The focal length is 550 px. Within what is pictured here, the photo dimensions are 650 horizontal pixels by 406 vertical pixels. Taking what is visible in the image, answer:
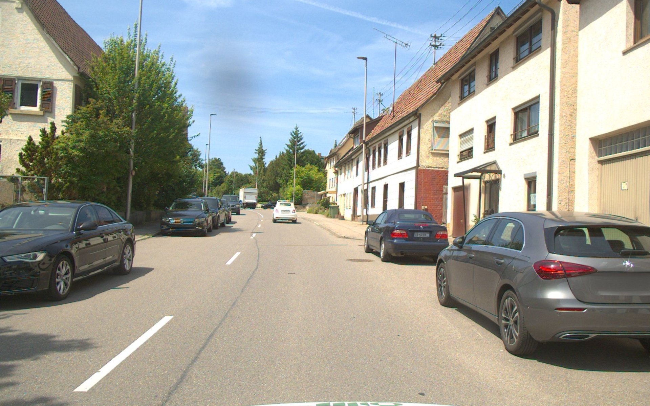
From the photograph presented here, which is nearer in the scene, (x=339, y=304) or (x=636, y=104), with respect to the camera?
(x=339, y=304)

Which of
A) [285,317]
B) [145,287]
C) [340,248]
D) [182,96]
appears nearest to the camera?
[285,317]

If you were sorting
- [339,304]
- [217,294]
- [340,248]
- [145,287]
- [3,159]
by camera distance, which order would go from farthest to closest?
[3,159] > [340,248] > [145,287] > [217,294] > [339,304]

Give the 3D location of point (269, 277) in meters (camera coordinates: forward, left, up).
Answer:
(11.12, 1.24, -1.52)

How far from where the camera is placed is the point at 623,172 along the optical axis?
38.6ft

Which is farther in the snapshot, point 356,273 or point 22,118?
point 22,118

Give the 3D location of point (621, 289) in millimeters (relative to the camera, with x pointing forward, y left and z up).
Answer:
(5117, -2724, -800)

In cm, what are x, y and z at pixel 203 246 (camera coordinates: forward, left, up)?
(1776, 413, -144)

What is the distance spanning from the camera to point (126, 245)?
1112 cm

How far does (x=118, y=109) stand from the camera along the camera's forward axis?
22.6 m

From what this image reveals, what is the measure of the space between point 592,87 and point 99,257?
438 inches

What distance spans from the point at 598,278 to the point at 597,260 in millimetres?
170

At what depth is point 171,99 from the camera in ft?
80.5

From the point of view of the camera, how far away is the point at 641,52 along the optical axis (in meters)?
10.9

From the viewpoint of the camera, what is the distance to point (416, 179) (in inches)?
965

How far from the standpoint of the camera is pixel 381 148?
106ft

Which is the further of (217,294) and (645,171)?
(645,171)

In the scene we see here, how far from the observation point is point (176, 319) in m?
7.03

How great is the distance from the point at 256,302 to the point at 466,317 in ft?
10.2

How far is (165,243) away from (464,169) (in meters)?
11.7

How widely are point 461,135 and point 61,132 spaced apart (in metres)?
15.7

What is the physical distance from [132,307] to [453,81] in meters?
19.1

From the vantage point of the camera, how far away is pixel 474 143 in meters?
20.8
